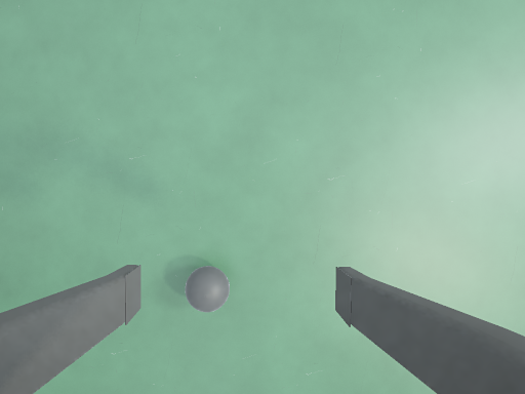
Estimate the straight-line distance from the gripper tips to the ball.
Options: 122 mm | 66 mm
122 mm
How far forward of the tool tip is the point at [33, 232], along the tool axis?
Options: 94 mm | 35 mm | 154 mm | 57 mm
154 mm
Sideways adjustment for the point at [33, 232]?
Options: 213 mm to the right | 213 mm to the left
213 mm to the left
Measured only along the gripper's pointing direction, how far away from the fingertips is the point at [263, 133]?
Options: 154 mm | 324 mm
154 mm
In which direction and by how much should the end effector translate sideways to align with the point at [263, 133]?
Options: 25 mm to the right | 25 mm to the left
25 mm to the right
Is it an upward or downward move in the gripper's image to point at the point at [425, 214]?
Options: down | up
up
